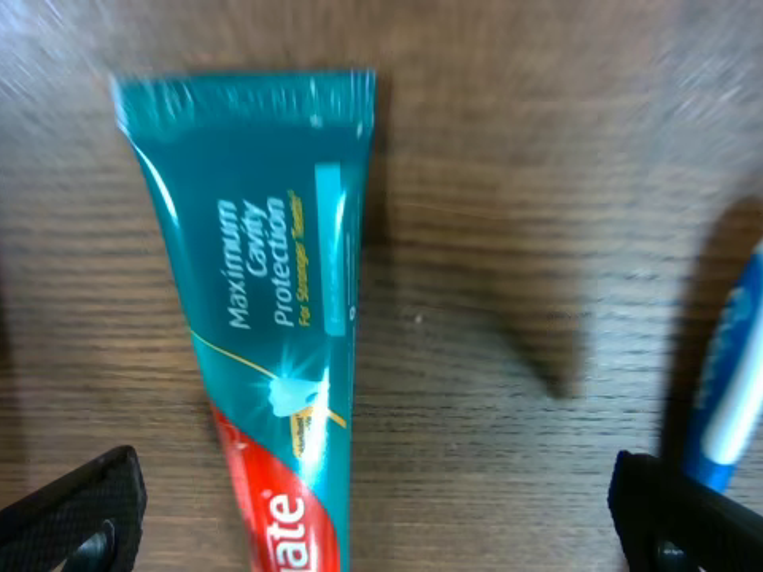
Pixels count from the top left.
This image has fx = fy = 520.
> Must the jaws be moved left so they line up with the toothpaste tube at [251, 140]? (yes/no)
yes
